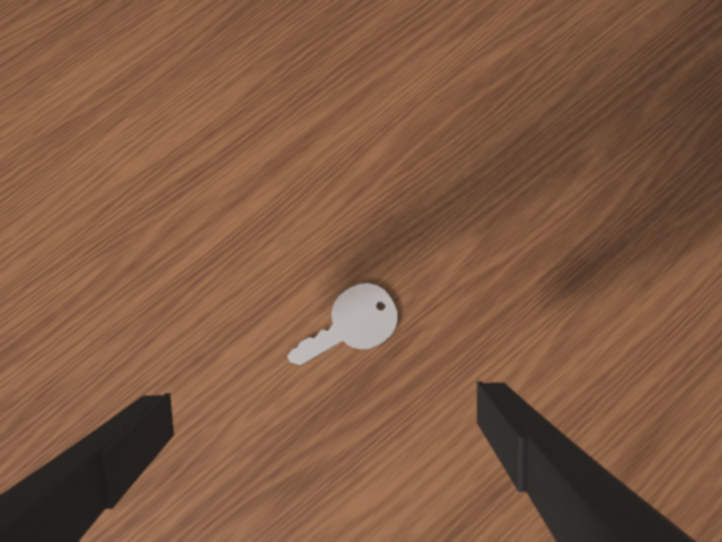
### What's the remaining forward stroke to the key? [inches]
The remaining forward travel before the fingers are even with the key is 2.1 inches.

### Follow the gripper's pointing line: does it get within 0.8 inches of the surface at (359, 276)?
Nope

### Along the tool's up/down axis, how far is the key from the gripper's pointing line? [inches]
Measured in the wrist cam image, the key's vertical distance from the end effector's aim line is 0.5 inches up.

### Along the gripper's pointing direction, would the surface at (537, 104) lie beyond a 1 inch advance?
Yep

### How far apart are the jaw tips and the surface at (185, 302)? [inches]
The Euclidean distance from the gripper fingertips to the surface at (185, 302) is 3.7 inches.

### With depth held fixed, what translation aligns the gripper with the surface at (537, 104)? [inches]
The sideways and vertical offset from the gripper's axis to the surface at (537, 104) is 3.7 inches to the right and 4.2 inches up.

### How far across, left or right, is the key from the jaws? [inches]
Taken left-right from the claw, the key is located 0.3 inches to the right.

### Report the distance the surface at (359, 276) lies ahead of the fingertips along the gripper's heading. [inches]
Looking down the gripper's axis, the fingertips are behind the surface at (359, 276) by 2.5 inches.

